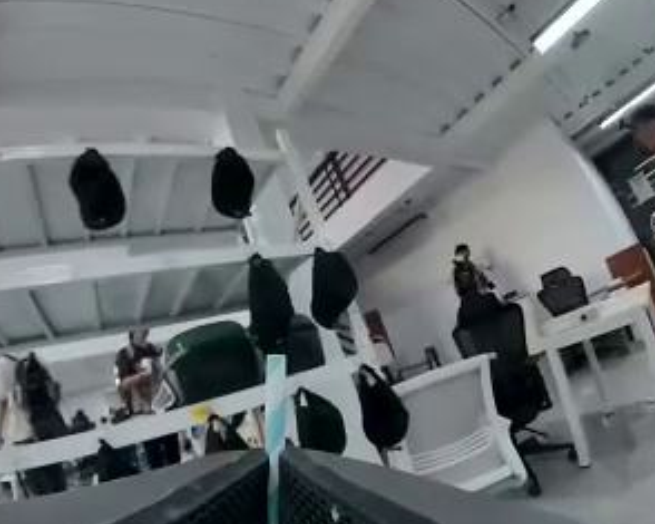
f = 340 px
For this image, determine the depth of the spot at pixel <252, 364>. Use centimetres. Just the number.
104.3

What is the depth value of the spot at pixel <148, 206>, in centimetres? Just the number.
128.0

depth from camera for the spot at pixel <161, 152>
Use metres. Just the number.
1.028

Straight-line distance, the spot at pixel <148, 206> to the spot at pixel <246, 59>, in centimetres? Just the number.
130.8

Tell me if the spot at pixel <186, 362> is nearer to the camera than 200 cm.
Yes

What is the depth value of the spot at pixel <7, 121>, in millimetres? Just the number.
1252

